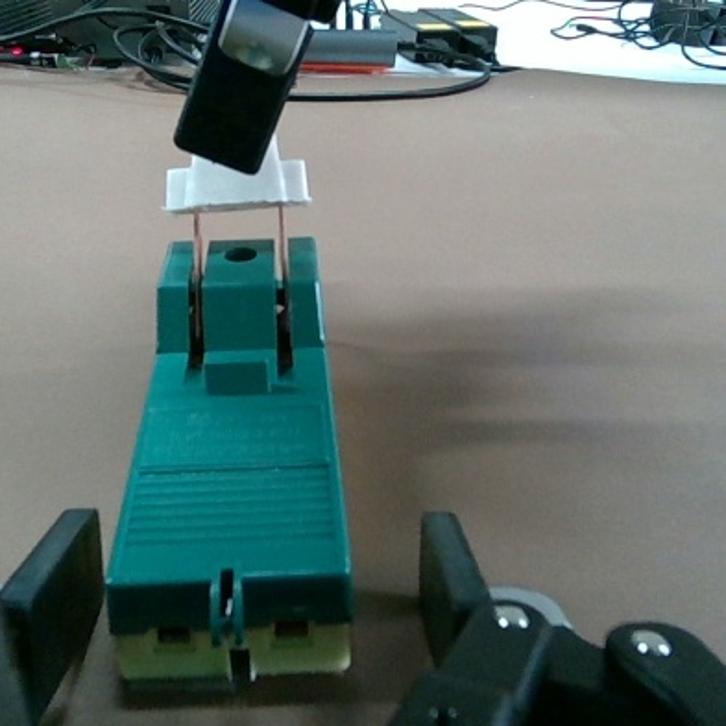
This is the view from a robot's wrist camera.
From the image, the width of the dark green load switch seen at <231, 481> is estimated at 0.04 m.
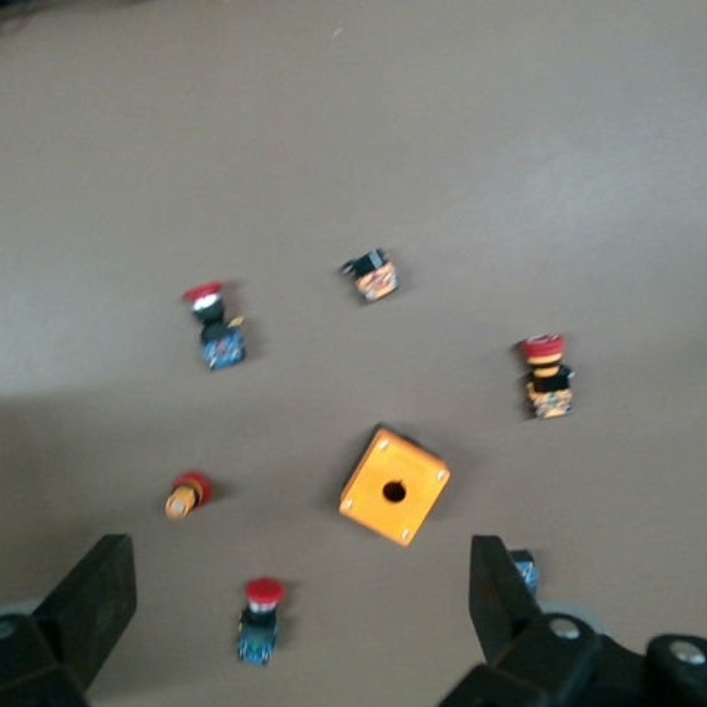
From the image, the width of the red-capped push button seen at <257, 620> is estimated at 0.04 m.
